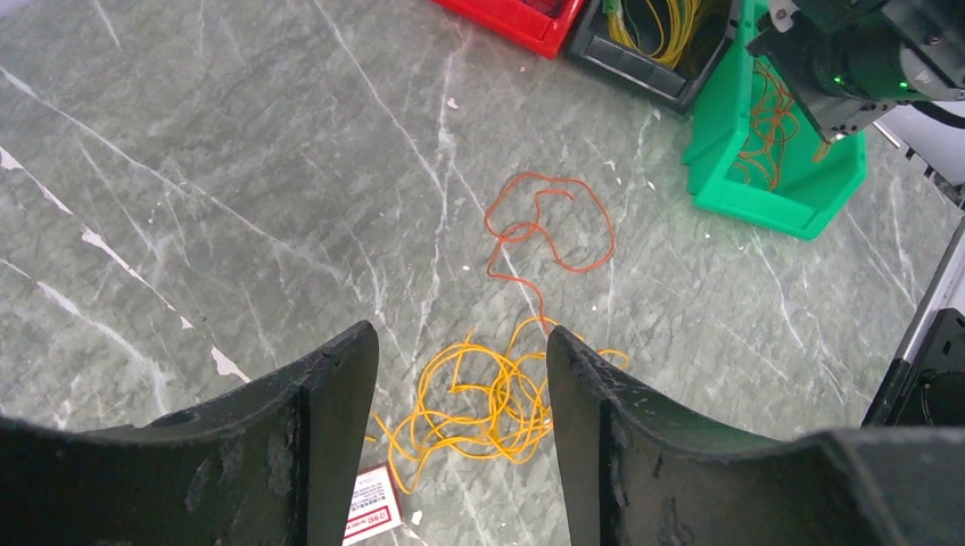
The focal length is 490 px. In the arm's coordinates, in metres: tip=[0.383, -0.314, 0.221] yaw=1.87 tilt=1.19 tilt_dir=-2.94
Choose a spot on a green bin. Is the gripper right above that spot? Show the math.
Green bin: at (796, 209)
Where the gripper would land: (406, 383)
Offset right in the image ≈ 0.316 m
Offset up in the image ≈ 0.148 m
Image right, in the arm's axes = (cos(yaw), sin(yaw)) = (cos(1.87), sin(1.87)) = (-0.295, 0.956)
Image up, in the arm's axes = (-sin(yaw), cos(yaw)) = (-0.956, -0.295)
Move = offset right * image right + offset up * image up = 0.316 * (-0.295, 0.956) + 0.148 * (-0.956, -0.295) = (-0.235, 0.258) m
Target = tip + move = (0.383, -0.314) + (-0.235, 0.258) = (0.148, -0.056) m
Distance to move = sqrt((-0.235)^2 + 0.258^2) = 0.349 m
Lined up (within 0.02 m)? 0.349 >= 0.02, so no
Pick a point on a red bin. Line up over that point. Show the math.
Red bin: at (534, 22)
Where the gripper would land: (406, 383)
Offset right in the image ≈ 0.084 m
Offset up in the image ≈ 0.285 m
Image right, in the arm's axes = (cos(yaw), sin(yaw)) = (cos(1.87), sin(1.87)) = (-0.295, 0.956)
Image up, in the arm's axes = (-sin(yaw), cos(yaw)) = (-0.956, -0.295)
Move = offset right * image right + offset up * image up = 0.084 * (-0.295, 0.956) + 0.285 * (-0.956, -0.295) = (-0.297, -0.004) m
Target = tip + move = (0.383, -0.314) + (-0.297, -0.004) = (0.086, -0.318) m
Distance to move = sqrt((-0.297)^2 + (-0.004)^2) = 0.297 m
Lined up before moving (within 0.02 m)? 0.297 >= 0.02, so no
